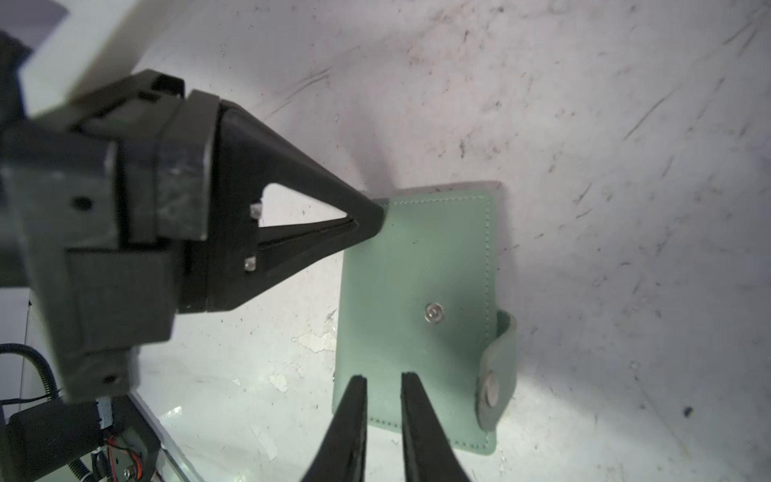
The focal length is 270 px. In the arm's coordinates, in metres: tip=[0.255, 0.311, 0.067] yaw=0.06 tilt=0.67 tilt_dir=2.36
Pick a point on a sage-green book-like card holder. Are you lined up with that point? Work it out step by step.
Sage-green book-like card holder: at (427, 262)
Going straight down, the gripper lands at: (415, 356)
Gap right in the picture ≈ 0.004 m
Gap up in the picture ≈ 0.040 m
Picture right, in the arm's axes = (cos(yaw), sin(yaw)) = (cos(0.06), sin(0.06)) = (0.998, 0.060)
Picture up, in the arm's axes = (-sin(yaw), cos(yaw)) = (-0.060, 0.998)
Move = gap right * picture right + gap up * picture up = 0.004 * (0.998, 0.060) + 0.040 * (-0.060, 0.998) = (0.002, 0.040) m
Goal = tip + move = (0.255, 0.311) + (0.002, 0.040) = (0.257, 0.351) m
Distance to move = sqrt(0.002^2 + 0.040^2) = 0.040 m
Lined up (within 0.02 m)? 0.040 >= 0.02, so no
